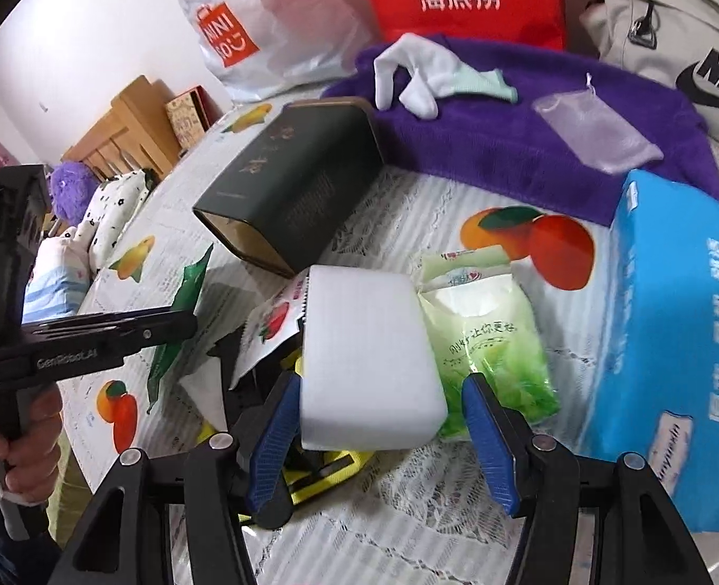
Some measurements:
- Is it the case that the point at (400, 547) is closer to the camera than the point at (470, 112)? Answer in JSON.
- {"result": true}
- How far off is the point at (409, 519) from the point at (352, 429), in cm? Answer in JSON.
- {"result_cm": 6.1}
- What's the distance from my viewpoint to the point at (388, 347), in cm? Answer in JSON.
- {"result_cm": 12.6}
- Quick one: depth of the point at (409, 519), in cm? Answer in JSON.
- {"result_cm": 12.0}
- Depth to the point at (179, 267), please. [cm] Answer in JSON.
- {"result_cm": 27.0}
- From where this photo was taken, how far away is the point at (334, 331), in cm? Answer in JSON.
- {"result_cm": 12.9}
